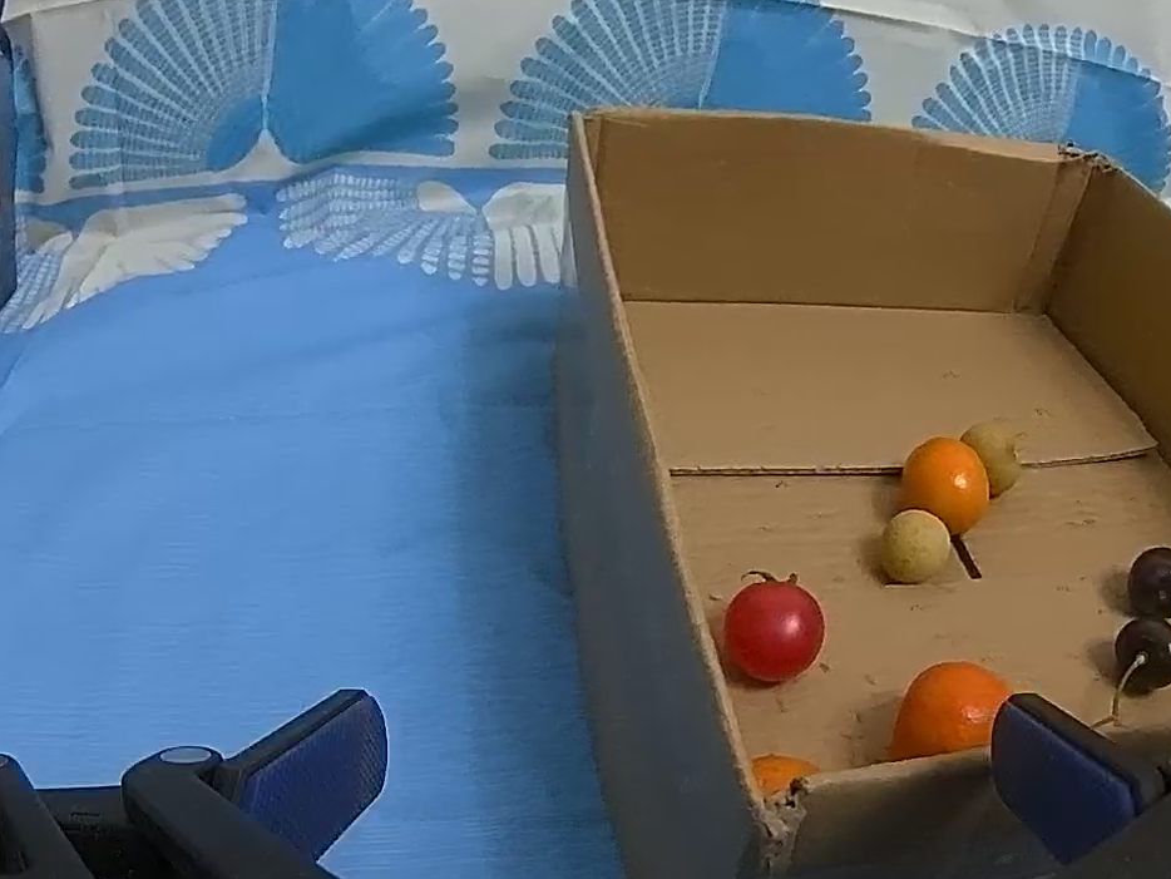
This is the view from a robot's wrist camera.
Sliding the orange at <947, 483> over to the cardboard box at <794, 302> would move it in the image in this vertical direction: up.
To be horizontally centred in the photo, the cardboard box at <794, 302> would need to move left.
